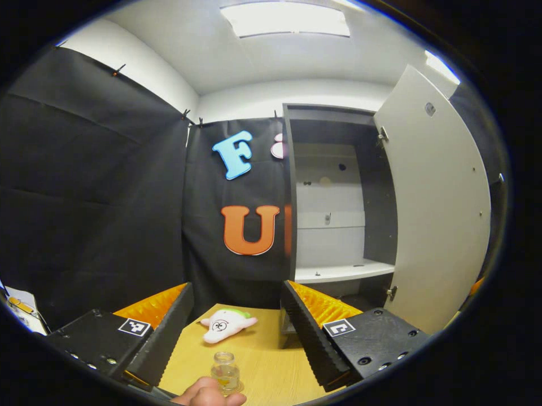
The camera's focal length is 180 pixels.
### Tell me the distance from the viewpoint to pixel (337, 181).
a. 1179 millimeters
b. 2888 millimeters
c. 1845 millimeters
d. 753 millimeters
d. 753 millimeters

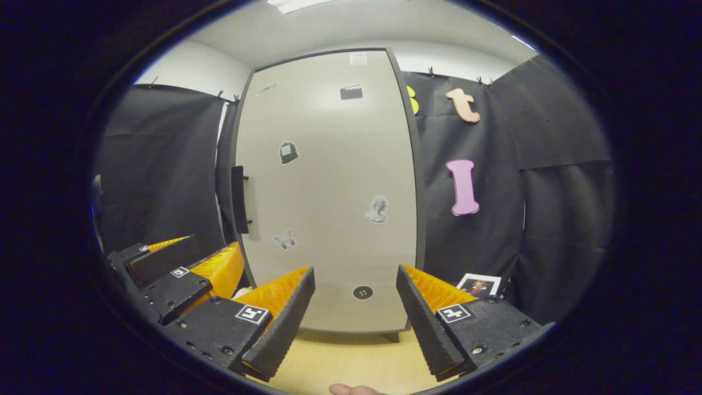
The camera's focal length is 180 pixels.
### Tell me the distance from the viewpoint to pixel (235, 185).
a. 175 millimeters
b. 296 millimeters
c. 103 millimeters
b. 296 millimeters

